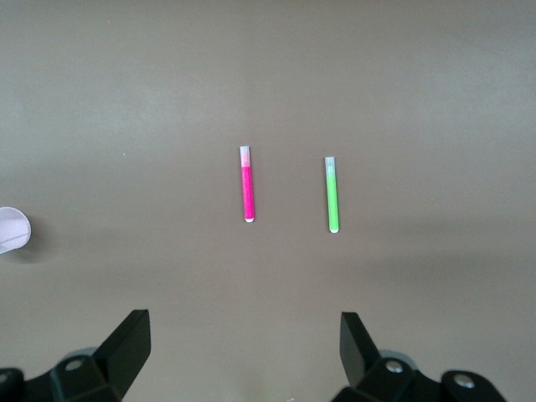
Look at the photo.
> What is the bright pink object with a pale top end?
It looks like a pink marker or pen.
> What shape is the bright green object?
Long and thin, like a stick
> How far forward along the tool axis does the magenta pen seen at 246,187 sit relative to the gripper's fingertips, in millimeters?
Approx. 418 millimetres
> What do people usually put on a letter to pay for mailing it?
A postage stamp
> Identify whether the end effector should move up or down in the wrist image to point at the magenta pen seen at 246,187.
Up
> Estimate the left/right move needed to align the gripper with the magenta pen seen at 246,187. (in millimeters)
27 millimetres left
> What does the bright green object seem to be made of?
Probably plastic
